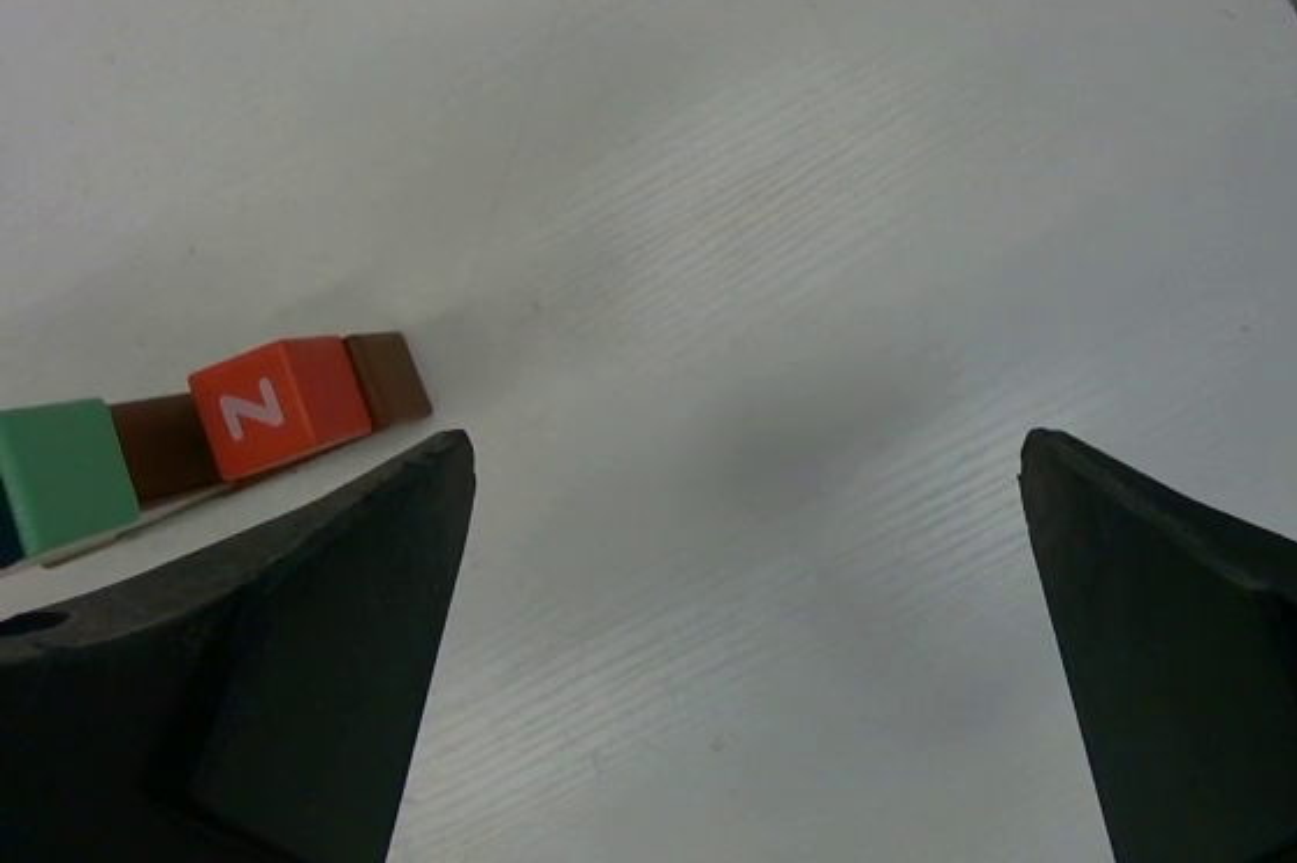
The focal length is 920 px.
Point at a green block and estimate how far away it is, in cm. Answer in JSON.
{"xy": [63, 474], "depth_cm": 19.4}
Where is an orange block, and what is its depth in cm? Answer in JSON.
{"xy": [274, 404], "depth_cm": 23.3}
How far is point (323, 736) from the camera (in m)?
0.10
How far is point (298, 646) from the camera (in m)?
0.09
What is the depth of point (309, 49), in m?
0.28
